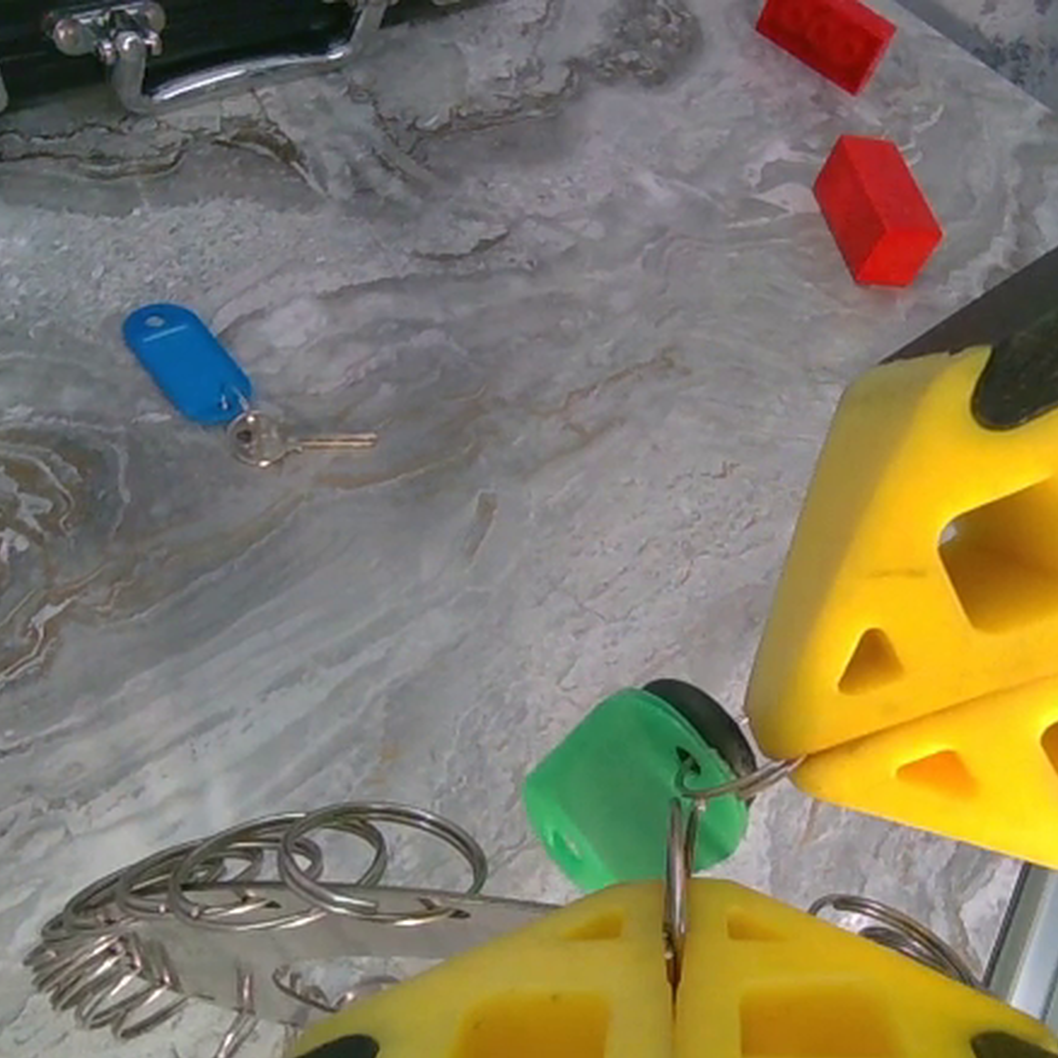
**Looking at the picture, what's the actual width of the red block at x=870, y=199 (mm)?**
41 mm

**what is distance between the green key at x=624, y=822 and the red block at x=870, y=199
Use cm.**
35 cm

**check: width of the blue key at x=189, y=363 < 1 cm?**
no

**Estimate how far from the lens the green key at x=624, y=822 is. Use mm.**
111 mm

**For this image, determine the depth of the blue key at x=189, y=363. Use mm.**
278 mm

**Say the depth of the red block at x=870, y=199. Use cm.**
40 cm

